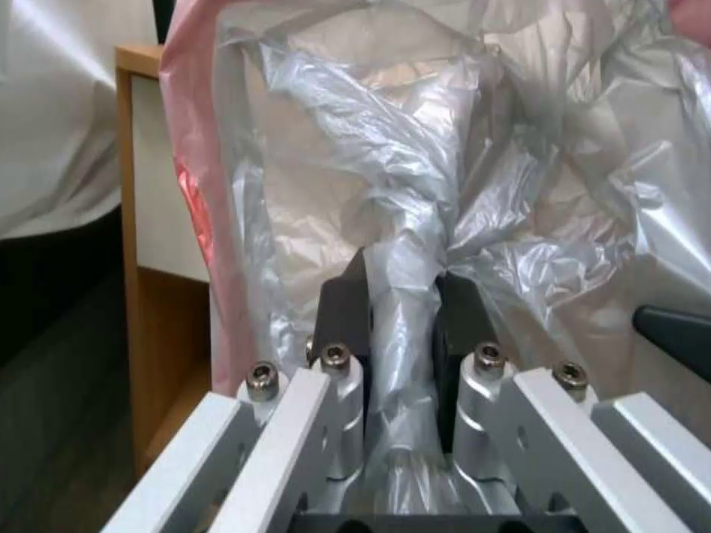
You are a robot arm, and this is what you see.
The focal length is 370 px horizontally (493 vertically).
Depth to the point at (150, 229), please. (in m)

0.378 m.

Could you tell me how far apart the point at (30, 430) and the point at (85, 107) really are in m?

0.284 m.

How distant is the point at (474, 306) from the point at (157, 415) in m?

0.505 m.

For this image, is the camera closer to the point at (157, 415) or not, when compared with the point at (469, 307)? Yes or no?

No.

does the point at (474, 306) sit closer to the lens than the point at (85, 107) does
Yes or no?

Yes.

Roughly how far is the point at (469, 307) from the point at (173, 251) in the actual scene in m?

0.355 m.

